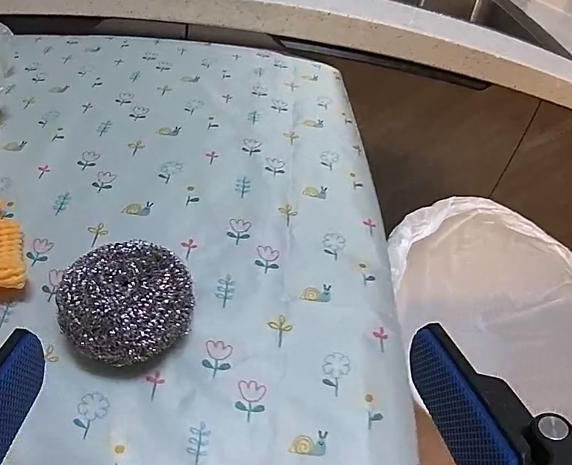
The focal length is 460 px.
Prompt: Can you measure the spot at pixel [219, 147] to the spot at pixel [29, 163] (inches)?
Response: Looks like 6.2 inches.

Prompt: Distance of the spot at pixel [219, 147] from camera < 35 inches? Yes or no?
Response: yes

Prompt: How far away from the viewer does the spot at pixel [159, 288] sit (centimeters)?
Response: 21.8 centimeters from the camera.

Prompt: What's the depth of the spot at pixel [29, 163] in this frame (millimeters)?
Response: I'd say 322 millimeters.

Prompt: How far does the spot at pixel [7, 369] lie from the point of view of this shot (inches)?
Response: About 3.4 inches.

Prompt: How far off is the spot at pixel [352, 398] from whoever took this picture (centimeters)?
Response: Around 24.5 centimeters.

